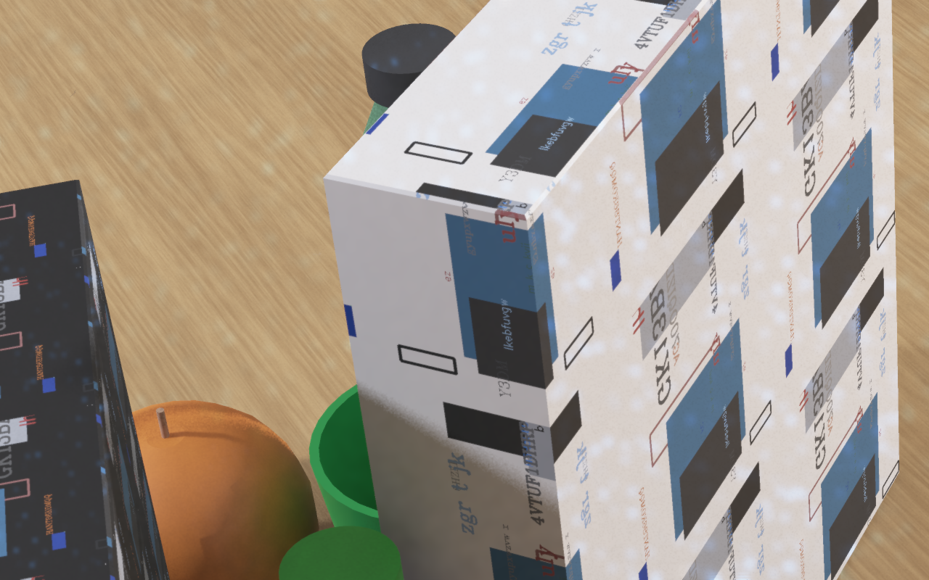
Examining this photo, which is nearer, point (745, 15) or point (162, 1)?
point (745, 15)

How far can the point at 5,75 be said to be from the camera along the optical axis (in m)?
1.188

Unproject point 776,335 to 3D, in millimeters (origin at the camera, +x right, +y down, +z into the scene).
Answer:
(89, 13, 771)

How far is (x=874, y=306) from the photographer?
0.848 metres

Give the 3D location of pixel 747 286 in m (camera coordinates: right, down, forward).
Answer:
(0.077, -0.001, 0.742)

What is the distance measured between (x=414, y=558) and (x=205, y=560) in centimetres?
15.0

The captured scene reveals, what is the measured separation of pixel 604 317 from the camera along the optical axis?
2.154 ft

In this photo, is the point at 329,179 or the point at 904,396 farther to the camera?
the point at 904,396

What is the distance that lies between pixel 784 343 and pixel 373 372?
0.165 metres

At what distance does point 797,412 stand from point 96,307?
9.06 inches

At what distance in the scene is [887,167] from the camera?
0.832 meters

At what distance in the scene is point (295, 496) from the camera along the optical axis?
2.777 feet

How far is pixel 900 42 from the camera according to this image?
44.55 inches

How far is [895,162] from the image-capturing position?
1.060m

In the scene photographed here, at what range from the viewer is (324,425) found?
833 mm

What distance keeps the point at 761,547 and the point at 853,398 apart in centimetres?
7.5

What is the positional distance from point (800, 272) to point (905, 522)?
0.479 ft

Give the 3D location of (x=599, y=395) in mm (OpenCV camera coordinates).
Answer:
(33, 26, 663)

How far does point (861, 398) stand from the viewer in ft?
2.806

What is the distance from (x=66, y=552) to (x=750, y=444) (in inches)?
10.02

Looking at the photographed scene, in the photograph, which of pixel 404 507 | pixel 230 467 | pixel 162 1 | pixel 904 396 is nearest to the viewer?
pixel 404 507

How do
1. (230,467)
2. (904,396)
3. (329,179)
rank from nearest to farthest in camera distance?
(329,179)
(230,467)
(904,396)

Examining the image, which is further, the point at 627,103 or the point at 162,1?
the point at 162,1
